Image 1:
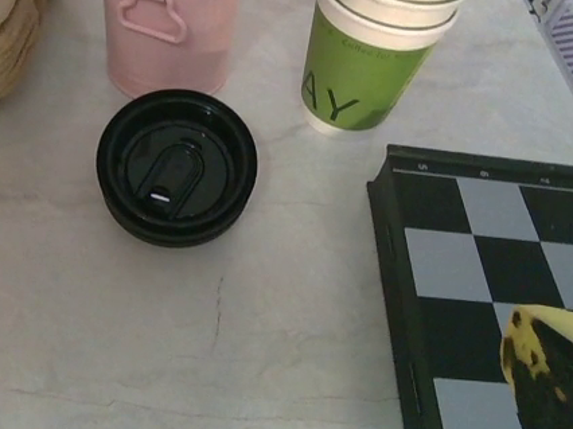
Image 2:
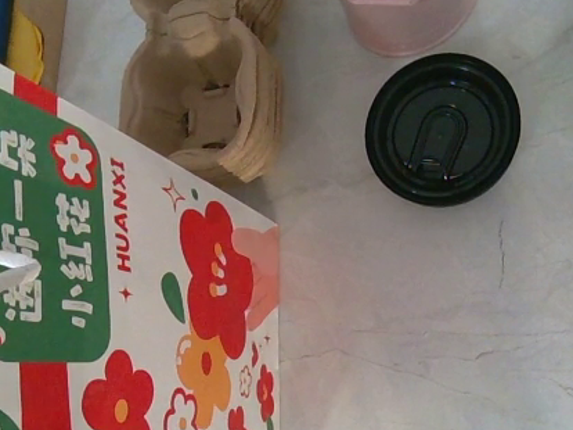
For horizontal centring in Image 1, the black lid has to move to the right.
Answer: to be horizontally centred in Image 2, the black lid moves left.
